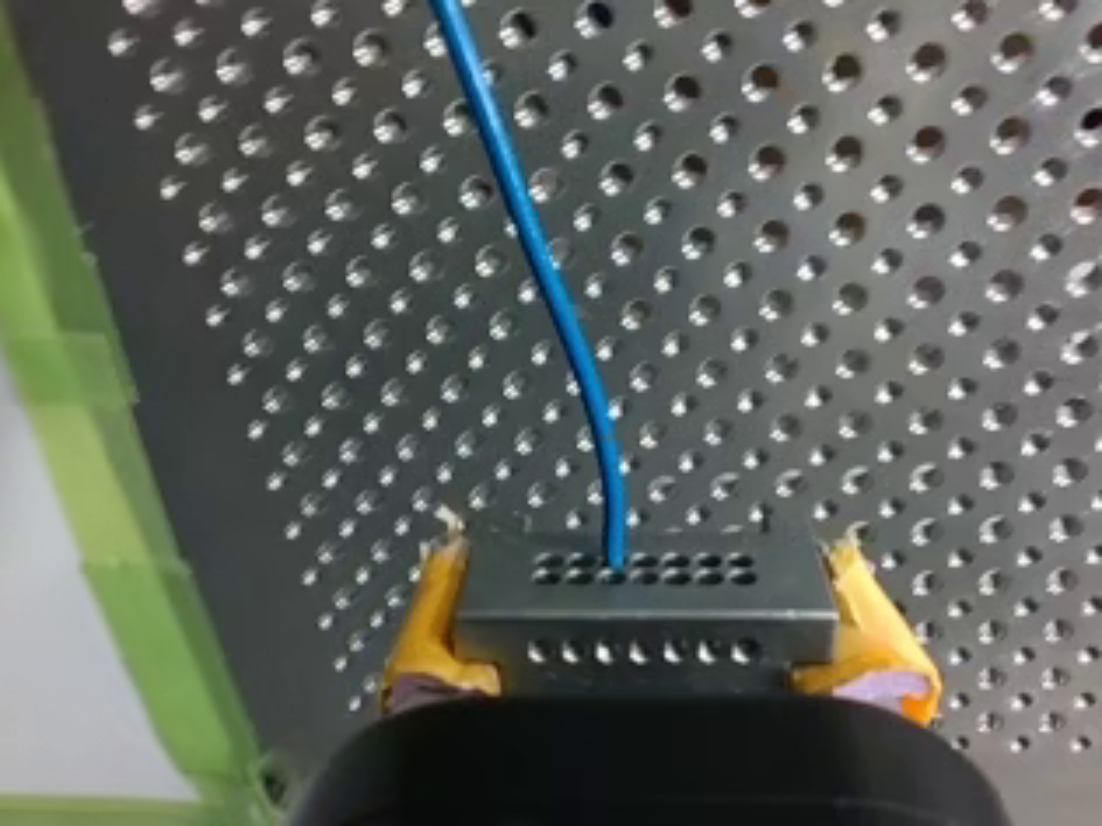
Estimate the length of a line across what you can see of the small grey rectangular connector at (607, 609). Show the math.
Physical size ≈ 4.0 cm
Opposite edges: (460, 608), (834, 612)
Size in pixels = √((834 − 460)² + (612 − 608)²) = 374 px
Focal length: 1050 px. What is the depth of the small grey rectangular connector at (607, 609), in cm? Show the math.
Depth = focal length × physical size ÷ size in pixels = 1050 × 4.0 ÷ 374 = 11.2 cm
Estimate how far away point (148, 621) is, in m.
0.398
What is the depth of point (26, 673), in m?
0.429
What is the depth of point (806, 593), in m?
0.116
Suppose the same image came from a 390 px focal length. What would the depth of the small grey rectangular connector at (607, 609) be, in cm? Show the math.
Depth = focal length × physical size ÷ size in pixels = 390 × 4.0 ÷ 374 = 4.2 cm
